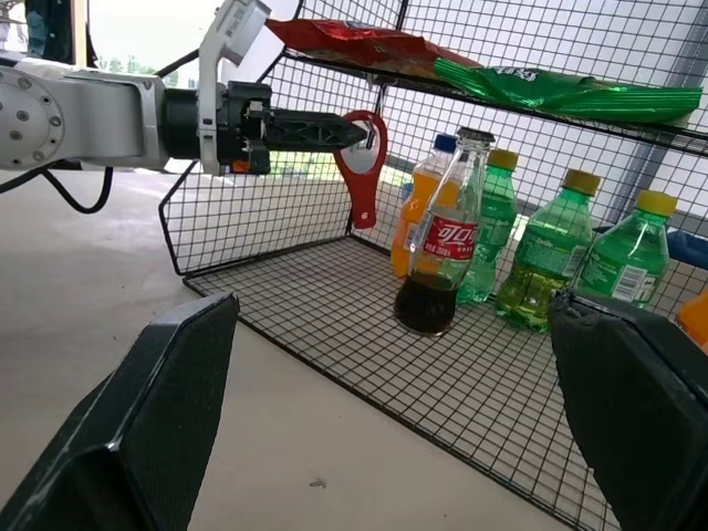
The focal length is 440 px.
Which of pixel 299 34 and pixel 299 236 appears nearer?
pixel 299 34

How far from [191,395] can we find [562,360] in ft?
0.247

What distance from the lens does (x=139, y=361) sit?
6.9 cm

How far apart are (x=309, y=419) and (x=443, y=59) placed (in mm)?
234

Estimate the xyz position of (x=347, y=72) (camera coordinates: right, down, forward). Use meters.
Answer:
(-0.001, -0.168, 0.376)

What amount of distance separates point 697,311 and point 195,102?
424mm

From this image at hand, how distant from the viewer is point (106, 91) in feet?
0.856

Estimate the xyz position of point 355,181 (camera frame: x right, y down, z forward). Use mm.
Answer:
(5, -70, 365)

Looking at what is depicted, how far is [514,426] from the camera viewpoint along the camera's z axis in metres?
0.299

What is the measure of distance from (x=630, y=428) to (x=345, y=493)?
0.599 ft

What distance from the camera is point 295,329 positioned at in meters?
0.355

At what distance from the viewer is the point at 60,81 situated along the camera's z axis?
0.821ft

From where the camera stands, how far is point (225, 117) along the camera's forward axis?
28.6 cm

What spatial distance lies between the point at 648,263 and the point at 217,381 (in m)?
0.390

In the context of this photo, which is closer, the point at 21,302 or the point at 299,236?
the point at 21,302

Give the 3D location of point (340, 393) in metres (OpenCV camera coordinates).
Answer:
(-0.006, 0.086, 0.296)

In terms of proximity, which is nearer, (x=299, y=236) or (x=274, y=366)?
(x=274, y=366)

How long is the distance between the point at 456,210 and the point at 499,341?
0.472 ft

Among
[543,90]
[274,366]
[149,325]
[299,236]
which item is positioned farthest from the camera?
[299,236]

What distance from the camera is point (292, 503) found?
209 mm

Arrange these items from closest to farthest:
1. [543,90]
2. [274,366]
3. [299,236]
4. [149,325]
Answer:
1. [149,325]
2. [543,90]
3. [274,366]
4. [299,236]

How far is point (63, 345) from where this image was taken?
280 millimetres

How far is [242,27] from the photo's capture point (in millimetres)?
274
